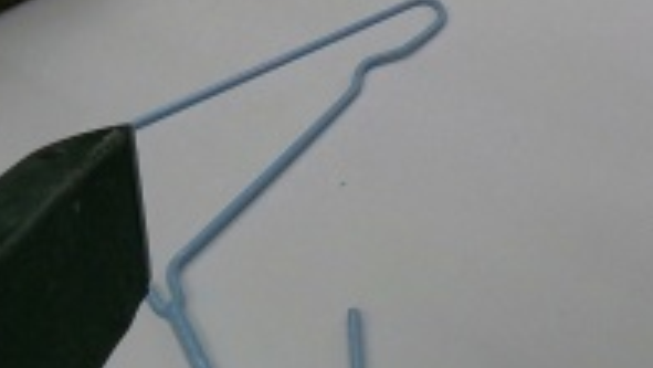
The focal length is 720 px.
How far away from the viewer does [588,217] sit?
272 millimetres

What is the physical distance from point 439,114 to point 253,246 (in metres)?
0.105

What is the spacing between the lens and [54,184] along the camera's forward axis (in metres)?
0.077

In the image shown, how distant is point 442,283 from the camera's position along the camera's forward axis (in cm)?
26.3

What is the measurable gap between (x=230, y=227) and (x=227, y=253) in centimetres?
1.3

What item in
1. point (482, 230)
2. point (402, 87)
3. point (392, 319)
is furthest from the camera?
point (402, 87)

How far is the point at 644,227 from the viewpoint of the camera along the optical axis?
0.263 meters

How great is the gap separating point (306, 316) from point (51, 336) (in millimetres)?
193

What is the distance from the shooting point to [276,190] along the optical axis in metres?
0.312

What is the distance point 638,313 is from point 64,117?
28.2 cm

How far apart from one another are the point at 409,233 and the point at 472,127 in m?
0.066

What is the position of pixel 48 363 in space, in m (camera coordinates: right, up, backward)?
(-0.026, -0.017, -0.075)

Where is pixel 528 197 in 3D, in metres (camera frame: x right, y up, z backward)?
(0.082, -0.005, -0.284)

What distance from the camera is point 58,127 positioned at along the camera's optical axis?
0.370 m

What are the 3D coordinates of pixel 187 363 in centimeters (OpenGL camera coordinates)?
(-4.6, -6.0, -26.0)

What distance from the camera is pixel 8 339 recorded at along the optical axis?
0.226 ft

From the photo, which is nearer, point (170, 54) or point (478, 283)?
point (478, 283)

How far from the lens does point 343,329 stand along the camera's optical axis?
0.845 feet

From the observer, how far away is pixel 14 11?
46.4cm

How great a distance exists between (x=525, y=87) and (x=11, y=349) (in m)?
0.295

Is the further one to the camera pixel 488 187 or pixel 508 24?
pixel 508 24

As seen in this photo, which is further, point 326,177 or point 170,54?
point 170,54

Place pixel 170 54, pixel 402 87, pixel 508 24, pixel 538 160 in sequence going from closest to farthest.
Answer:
1. pixel 538 160
2. pixel 402 87
3. pixel 508 24
4. pixel 170 54
